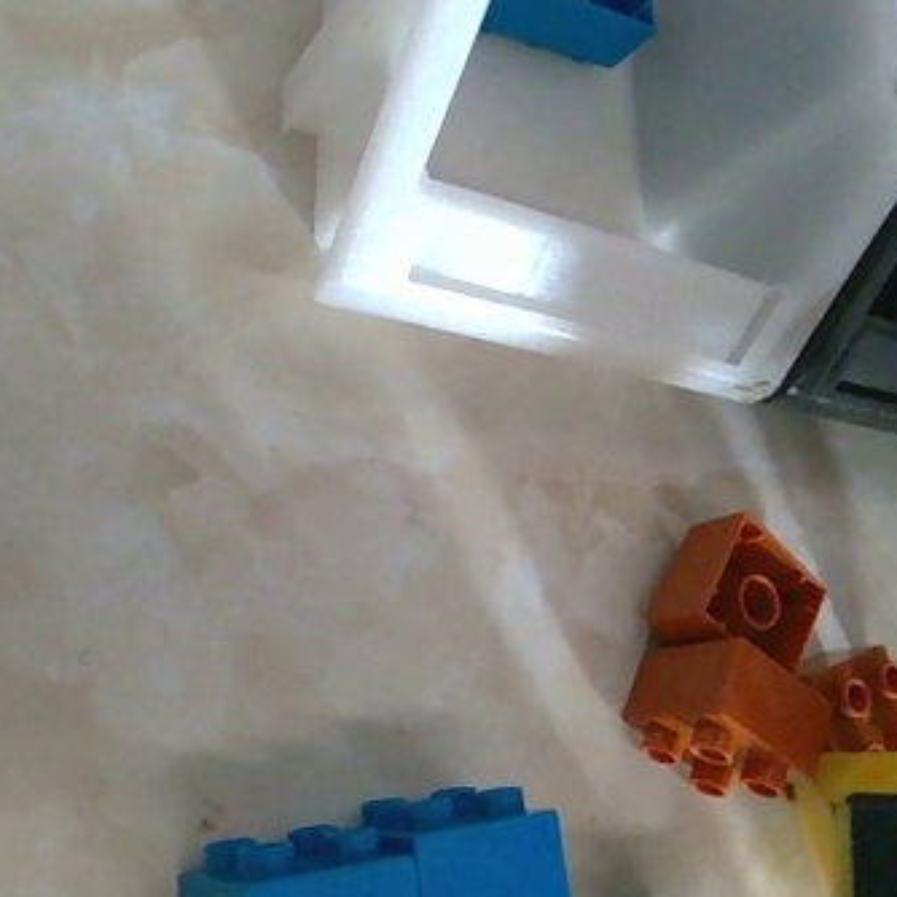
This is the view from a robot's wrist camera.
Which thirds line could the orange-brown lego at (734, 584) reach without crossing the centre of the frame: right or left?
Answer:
Right
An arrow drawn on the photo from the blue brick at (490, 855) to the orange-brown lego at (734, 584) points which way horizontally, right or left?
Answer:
Right
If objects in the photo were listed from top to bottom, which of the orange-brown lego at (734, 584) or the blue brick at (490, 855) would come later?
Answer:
The blue brick
